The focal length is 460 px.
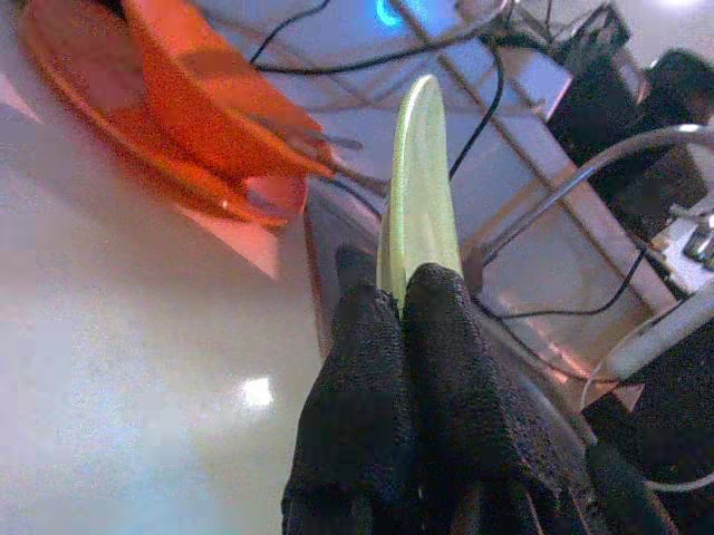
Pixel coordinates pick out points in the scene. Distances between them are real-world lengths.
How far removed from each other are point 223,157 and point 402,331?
0.836 ft

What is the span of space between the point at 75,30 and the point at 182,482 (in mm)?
297

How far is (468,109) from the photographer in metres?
0.541

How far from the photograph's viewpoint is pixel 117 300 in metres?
0.187

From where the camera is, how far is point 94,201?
0.217m

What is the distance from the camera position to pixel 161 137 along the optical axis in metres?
0.285

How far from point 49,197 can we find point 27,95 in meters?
0.076

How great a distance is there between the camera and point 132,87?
0.301 metres

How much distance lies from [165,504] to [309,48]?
0.437 meters

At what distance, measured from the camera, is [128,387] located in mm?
164

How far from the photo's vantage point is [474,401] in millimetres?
60

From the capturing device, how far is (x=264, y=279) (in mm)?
289

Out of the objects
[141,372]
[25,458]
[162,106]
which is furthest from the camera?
[162,106]

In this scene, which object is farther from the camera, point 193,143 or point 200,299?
point 193,143

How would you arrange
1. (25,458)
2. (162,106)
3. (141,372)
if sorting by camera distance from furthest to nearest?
(162,106) > (141,372) > (25,458)

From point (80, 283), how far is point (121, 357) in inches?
1.40

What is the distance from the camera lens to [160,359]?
183 millimetres

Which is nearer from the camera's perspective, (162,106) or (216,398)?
(216,398)

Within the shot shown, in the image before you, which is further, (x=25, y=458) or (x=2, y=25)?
(x=2, y=25)

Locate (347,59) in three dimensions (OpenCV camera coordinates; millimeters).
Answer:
(-15, -221, 476)

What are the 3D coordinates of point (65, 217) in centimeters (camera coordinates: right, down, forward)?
(-12.9, -2.2, 19.6)

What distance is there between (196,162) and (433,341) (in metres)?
0.278

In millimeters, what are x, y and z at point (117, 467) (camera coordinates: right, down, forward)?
(-77, 63, 142)
